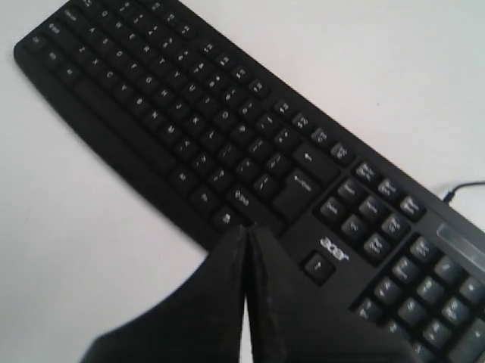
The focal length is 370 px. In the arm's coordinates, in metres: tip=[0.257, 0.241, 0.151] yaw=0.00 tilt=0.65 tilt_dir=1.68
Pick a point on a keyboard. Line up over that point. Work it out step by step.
Keyboard: at (213, 139)
Going straight down, the gripper lands at: (256, 274)
Error right in the picture ≈ -0.034 m
Error up in the picture ≈ 0.101 m
Picture right, in the arm's axes = (cos(yaw), sin(yaw)) = (cos(0.00), sin(0.00)) = (1.000, 0.000)
Picture up, in the arm's axes = (-sin(yaw), cos(yaw)) = (0.000, 1.000)
Move = error right × picture right + error up × picture up = -0.034 × (1.000, 0.000) + 0.101 × (0.000, 1.000) = (-0.034, 0.101) m
Target = tip + move = (0.257, 0.241) + (-0.034, 0.101) = (0.223, 0.342) m
Length of the move = √((-0.034)² + 0.101²) = 0.107 m
Lined up before the move (within 0.02 m)? 0.107 ≥ 0.02, so no
